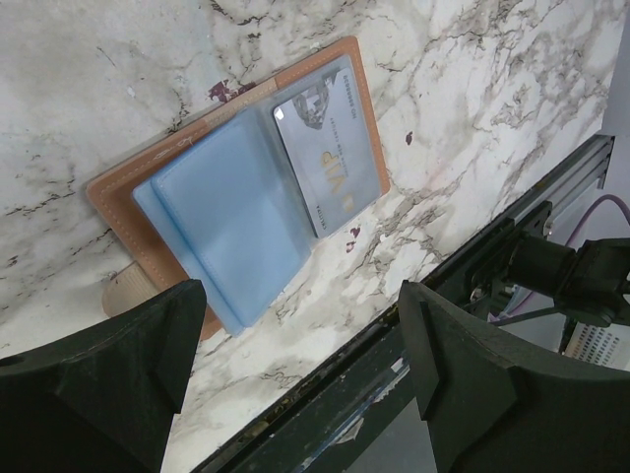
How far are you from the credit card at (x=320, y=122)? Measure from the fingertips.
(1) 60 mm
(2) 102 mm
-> (2) 102 mm
